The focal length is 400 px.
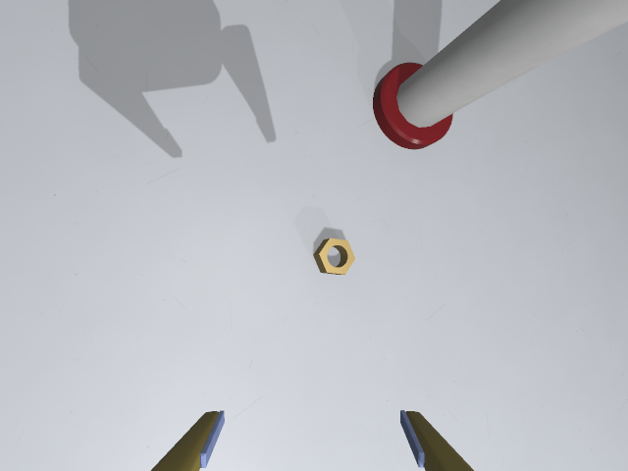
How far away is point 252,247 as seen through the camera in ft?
1.193

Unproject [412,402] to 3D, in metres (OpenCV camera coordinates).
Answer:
(0.099, 0.168, 0.402)

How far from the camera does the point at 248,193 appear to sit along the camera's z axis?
368 mm

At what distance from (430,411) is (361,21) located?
1.366ft

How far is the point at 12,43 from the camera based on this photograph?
31.6cm

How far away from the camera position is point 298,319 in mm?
371

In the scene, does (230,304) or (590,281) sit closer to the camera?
(230,304)

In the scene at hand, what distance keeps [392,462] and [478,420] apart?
108 millimetres

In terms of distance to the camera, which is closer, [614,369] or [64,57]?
[64,57]

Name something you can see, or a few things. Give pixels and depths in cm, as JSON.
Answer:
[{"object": "nut", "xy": [342, 251], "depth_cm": 38.4}]

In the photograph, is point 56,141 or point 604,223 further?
point 604,223

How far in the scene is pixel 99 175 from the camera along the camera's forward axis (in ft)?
1.074

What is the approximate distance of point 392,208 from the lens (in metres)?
0.418

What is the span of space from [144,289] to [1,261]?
102 mm

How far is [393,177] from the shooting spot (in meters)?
0.423

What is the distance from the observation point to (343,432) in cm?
37.4

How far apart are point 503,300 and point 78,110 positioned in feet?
1.519

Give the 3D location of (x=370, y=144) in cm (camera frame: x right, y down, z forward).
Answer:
(5.9, -9.5, 41.7)
